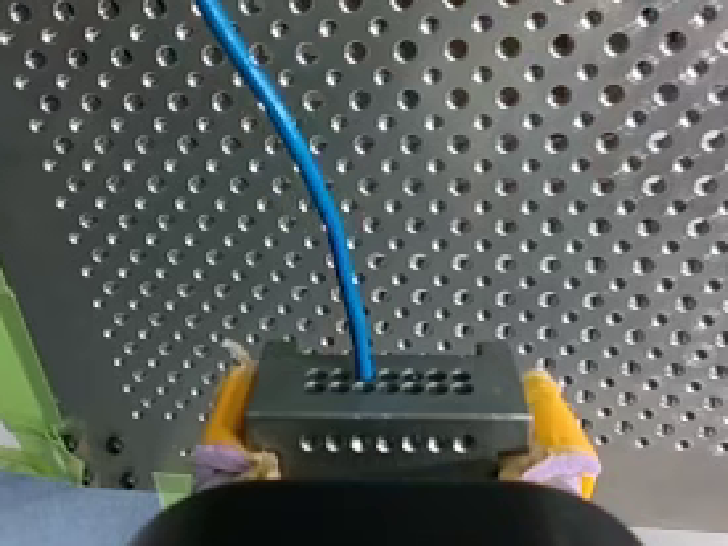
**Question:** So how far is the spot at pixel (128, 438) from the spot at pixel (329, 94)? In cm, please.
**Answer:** I'd say 26.1 centimetres.

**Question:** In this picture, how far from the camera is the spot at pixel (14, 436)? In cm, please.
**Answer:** I'd say 50.2 centimetres.

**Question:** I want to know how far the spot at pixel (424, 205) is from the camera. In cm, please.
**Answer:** I'd estimate 35.4 centimetres.

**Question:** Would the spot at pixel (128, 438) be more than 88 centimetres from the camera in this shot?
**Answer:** No

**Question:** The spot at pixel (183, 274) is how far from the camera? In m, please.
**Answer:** Approximately 0.399 metres.

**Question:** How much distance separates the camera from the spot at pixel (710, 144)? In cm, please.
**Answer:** About 31.9 centimetres.

